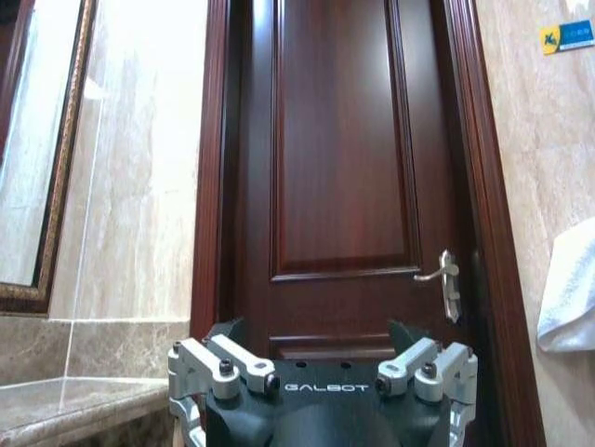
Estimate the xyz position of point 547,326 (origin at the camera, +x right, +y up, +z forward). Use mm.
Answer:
(553, -165, 679)

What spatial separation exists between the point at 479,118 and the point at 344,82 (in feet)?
1.356

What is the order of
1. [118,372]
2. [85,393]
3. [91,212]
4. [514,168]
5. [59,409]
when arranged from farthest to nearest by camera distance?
[91,212] → [118,372] → [514,168] → [85,393] → [59,409]

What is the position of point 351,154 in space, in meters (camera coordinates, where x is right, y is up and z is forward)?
(0.157, 0.174, 0.949)

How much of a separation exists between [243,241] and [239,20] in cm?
61.4

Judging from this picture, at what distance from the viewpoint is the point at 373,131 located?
3.117 feet

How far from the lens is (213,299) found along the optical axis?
2.683 ft

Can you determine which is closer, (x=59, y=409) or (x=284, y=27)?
(x=59, y=409)

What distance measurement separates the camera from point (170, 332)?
2.673ft

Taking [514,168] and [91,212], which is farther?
[91,212]

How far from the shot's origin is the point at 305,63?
1.044 metres

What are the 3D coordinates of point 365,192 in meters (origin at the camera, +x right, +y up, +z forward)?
(0.194, 0.082, 0.918)

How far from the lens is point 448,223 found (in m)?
0.855

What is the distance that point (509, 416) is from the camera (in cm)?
65.4

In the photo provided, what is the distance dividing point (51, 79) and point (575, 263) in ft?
5.193

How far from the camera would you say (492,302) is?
704 millimetres

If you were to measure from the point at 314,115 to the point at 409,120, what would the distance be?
0.298 metres

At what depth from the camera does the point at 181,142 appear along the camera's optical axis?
0.946m

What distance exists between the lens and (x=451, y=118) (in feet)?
2.905

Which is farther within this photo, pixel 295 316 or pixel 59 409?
pixel 295 316

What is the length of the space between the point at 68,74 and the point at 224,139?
1.576 feet

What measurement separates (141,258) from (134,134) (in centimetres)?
31.9

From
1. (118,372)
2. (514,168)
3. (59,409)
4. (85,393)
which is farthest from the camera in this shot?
(118,372)
